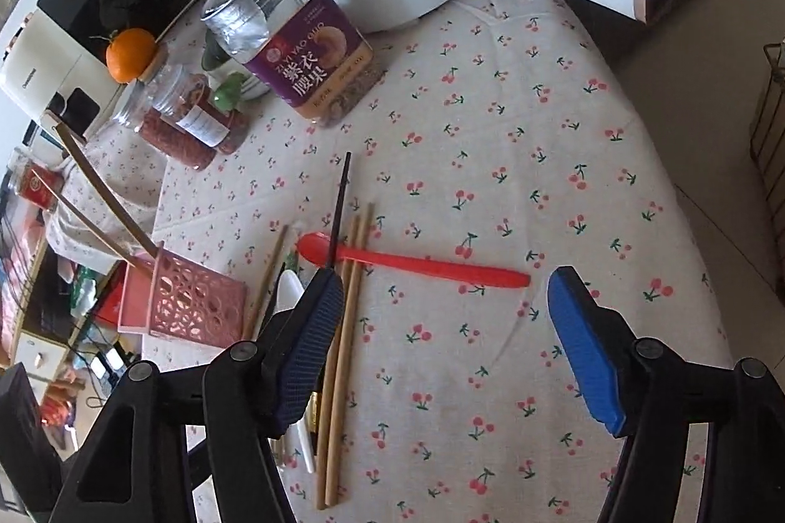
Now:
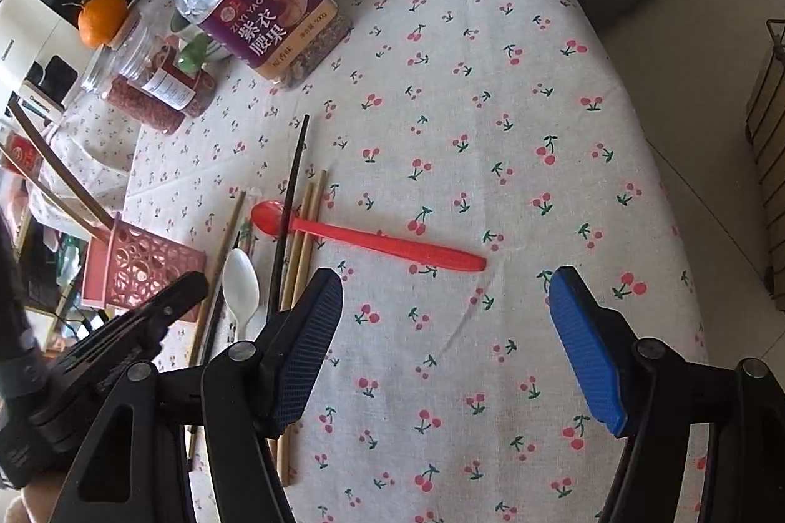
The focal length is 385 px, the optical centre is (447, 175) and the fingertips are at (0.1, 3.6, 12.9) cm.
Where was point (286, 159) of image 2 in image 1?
[329, 193]
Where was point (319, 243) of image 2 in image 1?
[368, 270]
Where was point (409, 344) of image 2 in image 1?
[461, 357]
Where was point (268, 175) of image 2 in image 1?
[310, 209]
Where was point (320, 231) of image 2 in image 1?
[368, 259]
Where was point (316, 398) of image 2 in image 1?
[368, 415]
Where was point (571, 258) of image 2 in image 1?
[606, 269]
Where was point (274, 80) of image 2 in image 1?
[313, 119]
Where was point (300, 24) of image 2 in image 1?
[339, 66]
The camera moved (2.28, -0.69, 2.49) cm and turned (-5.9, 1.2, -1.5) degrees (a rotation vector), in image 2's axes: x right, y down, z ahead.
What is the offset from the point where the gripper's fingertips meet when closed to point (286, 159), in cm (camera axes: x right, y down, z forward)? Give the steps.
In image 1: (329, 193)
Lens distortion: too large to triangulate
Estimated depth ≈ 29.5 cm
Right of the camera ≈ -13.2 cm
Down from the camera ≈ -1.4 cm
From the fingertips = (right, down, depth) - fingertips = (-13.2, -1.4, 29.5) - (0.1, 3.6, 12.9) = (-13.3, -5.0, 16.6) cm
Would closing now pinch that exact spot? no
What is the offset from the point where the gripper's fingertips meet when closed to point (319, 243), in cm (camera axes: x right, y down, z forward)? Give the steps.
In image 1: (368, 270)
Lens distortion: too large to triangulate
Estimated depth ≈ 25.1 cm
Right of the camera ≈ -8.8 cm
Down from the camera ≈ 4.6 cm
From the fingertips = (right, down, depth) - fingertips = (-8.8, 4.6, 25.1) - (0.1, 3.6, 12.9) = (-8.9, 1.0, 12.2) cm
Would closing now pinch that exact spot? no
